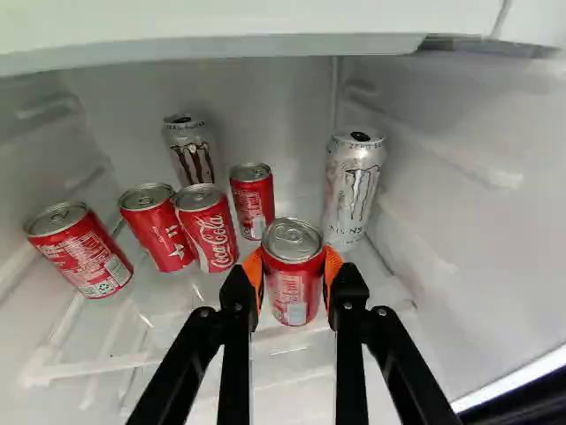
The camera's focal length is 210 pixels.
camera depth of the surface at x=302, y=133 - 383 millimetres.
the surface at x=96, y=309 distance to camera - 253 millimetres.
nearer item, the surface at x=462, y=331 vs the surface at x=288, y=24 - The surface at x=288, y=24.
